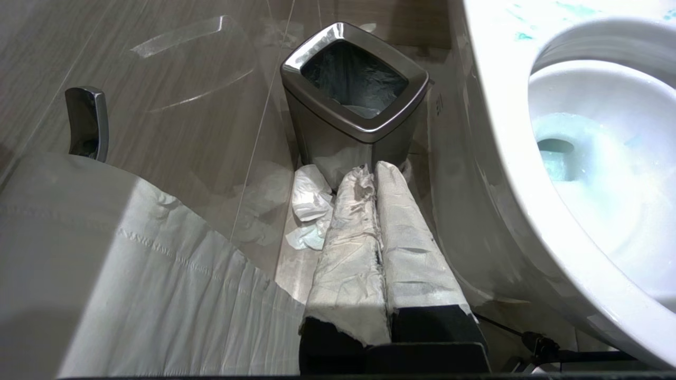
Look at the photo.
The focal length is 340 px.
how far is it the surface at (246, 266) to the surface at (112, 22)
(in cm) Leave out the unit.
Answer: 20.2
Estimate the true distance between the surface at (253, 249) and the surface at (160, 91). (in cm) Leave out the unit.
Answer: 35.9
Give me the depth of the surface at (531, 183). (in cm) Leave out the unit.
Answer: 35.8
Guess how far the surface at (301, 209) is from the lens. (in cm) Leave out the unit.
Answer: 77.6
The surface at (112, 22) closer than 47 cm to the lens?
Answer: yes
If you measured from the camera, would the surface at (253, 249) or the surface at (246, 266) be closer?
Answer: surface at (246, 266)
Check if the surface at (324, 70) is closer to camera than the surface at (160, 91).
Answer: no
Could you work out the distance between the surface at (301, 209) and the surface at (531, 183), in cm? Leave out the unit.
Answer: 50.8
